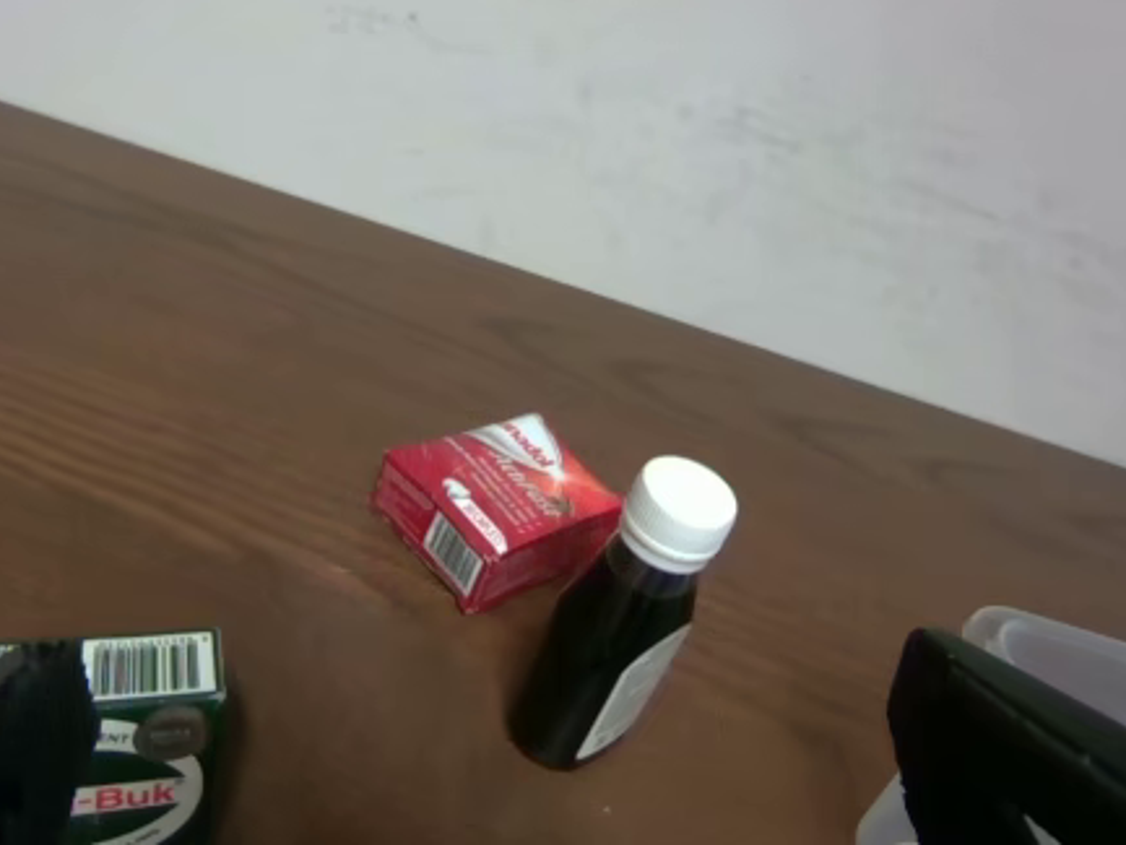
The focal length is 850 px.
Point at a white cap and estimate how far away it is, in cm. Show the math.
Pixel: (682, 503)
Edge pixels: (652, 564), (701, 467)
Apparent span = √((701 − 652)² + (564 − 467)²) = 109 px
Actual span ≈ 3.2 cm
Depth = focal length × actual span / apparent span = 850 × 3.2 / 109 = 25.0 cm
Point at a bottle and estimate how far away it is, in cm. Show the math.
Pixel: (617, 627)
Edge pixels: (571, 585), (676, 647)
Apparent span = √((676 − 571)² + (647 − 585)²) = 122 px
Actual span ≈ 3.8 cm
Depth = focal length × actual span / apparent span = 850 × 3.8 / 122 = 26.5 cm
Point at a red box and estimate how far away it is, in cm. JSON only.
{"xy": [497, 505], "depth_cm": 33.4}
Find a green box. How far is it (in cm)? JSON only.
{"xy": [144, 796], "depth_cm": 21.5}
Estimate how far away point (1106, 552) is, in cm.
51.1
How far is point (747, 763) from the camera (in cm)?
30.8
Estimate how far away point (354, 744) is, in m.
0.273
